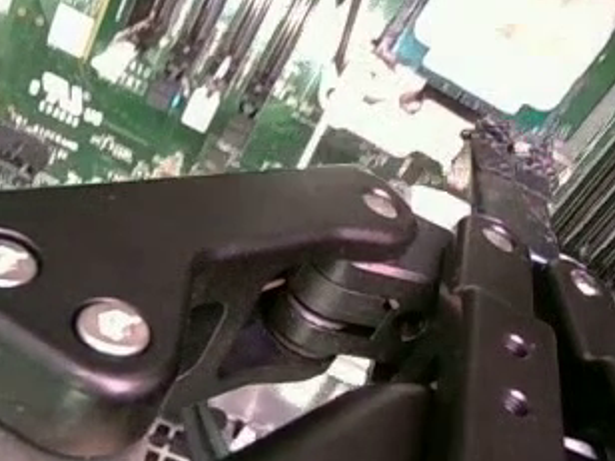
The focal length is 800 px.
Operator: Give me the range from the camera to the surface at (x=368, y=282).
Robot: The camera is 10.8 cm from the surface at (x=368, y=282).
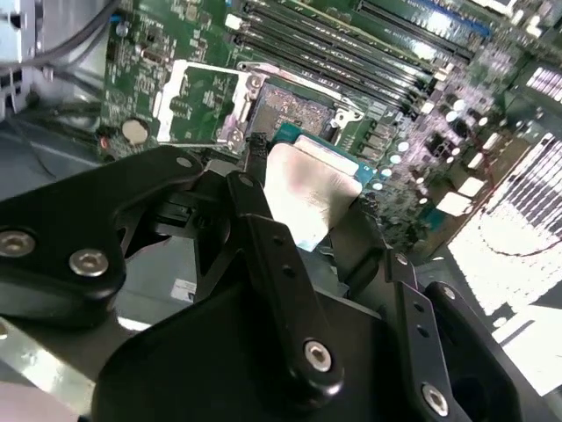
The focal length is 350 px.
Operator: Give me the range from the camera to the surface at (x=374, y=217).
Robot: The camera is 14.1 cm from the surface at (x=374, y=217).
